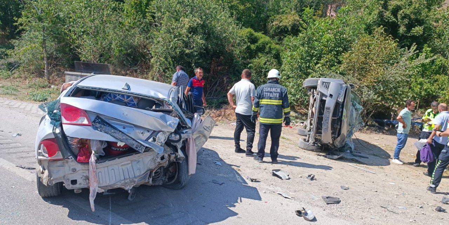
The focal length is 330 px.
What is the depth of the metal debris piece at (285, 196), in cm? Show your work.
Endpoints: (277, 191), (292, 199)
True span ≈ 25.8 cm
Span in pixels = √((292 − 277)² + (199 − 191)²) = 17 px
Depth = focal length × true span ÷ span in pixels = 330 × 25.8 ÷ 17 = 500.8 cm
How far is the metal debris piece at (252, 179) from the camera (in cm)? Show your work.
Endpoints: (246, 177), (260, 181)
True span ≈ 24.4 cm
Span in pixels = √((260 − 246)² + (181 − 177)²) = 15 px
Depth = focal length × true span ÷ span in pixels = 330 × 24.4 ÷ 15 = 536.8 cm
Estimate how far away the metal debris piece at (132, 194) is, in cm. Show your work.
Endpoints: (133, 187), (130, 200)
True span ≈ 18.3 cm
Span in pixels = √((133 − 130)² + (200 − 187)²) = 13 px
Depth = focal length × true span ÷ span in pixels = 330 × 18.3 ÷ 13 = 464.5 cm
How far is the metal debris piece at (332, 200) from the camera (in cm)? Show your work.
Endpoints: (323, 200), (340, 200)
True span ≈ 26.7 cm
Span in pixels = 340 − 323 = 17 px
Depth = focal length × true span ÷ span in pixels = 330 × 26.7 ÷ 17 = 518.3 cm
